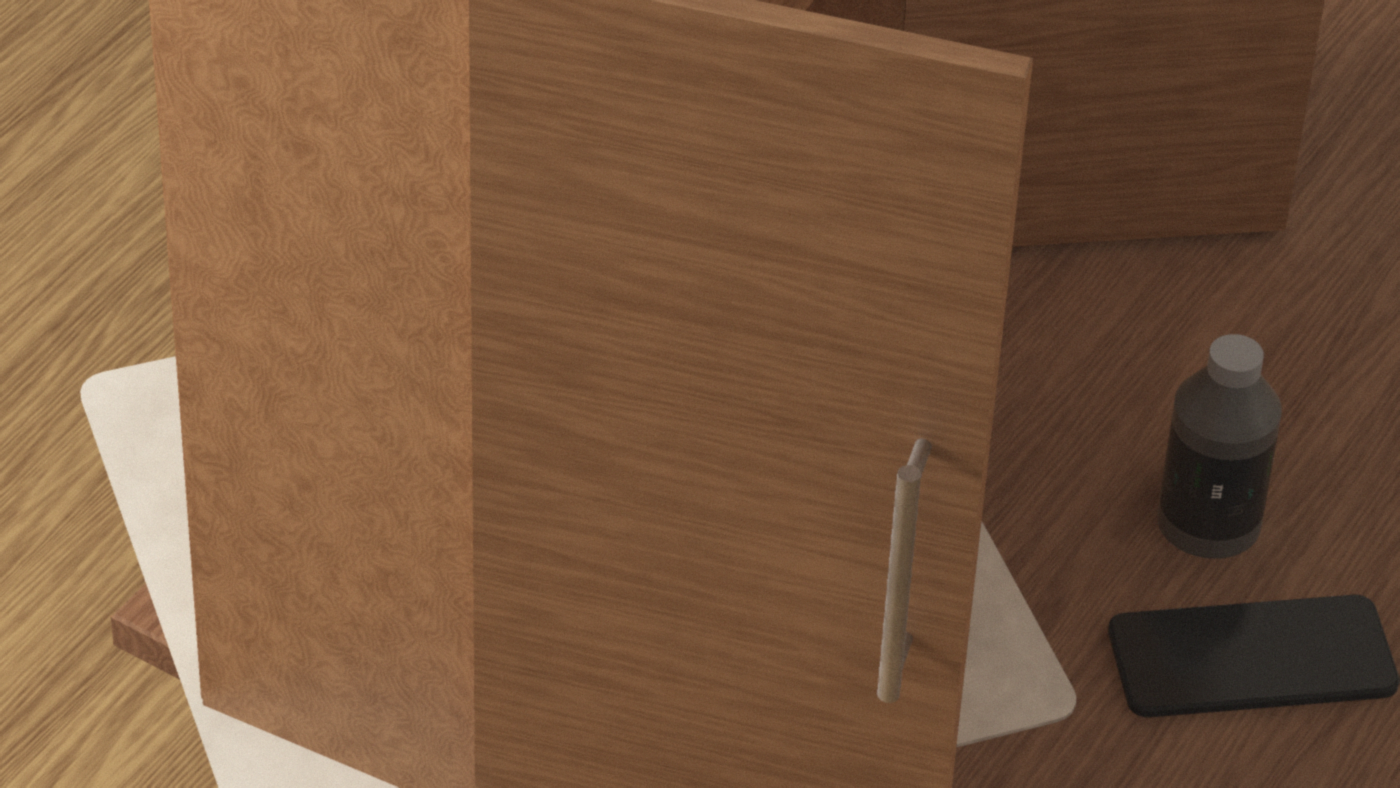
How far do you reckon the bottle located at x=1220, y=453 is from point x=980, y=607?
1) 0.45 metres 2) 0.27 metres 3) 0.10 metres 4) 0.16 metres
4
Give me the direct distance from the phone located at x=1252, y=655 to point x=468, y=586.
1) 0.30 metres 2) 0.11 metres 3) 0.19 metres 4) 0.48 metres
4
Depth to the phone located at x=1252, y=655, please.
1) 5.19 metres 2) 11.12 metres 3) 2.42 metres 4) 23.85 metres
3
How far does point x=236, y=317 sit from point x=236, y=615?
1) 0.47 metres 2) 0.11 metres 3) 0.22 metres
3
